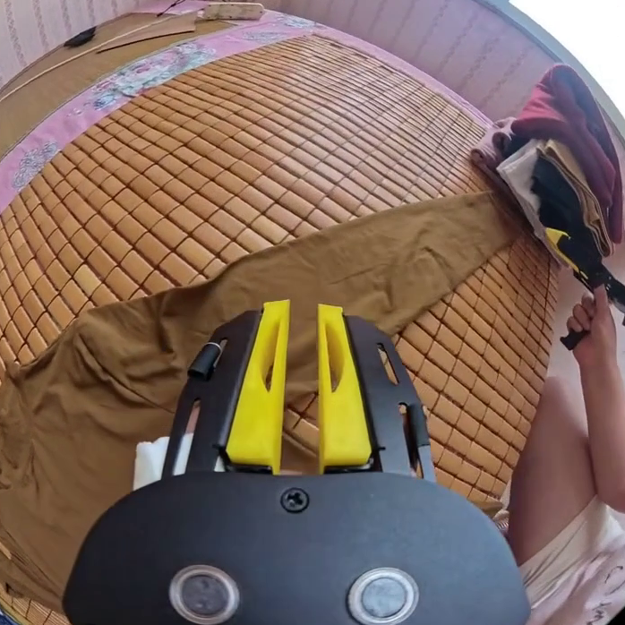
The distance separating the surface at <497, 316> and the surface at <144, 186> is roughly 497 mm.
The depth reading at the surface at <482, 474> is 242 mm.
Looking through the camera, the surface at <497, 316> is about 304 mm away.
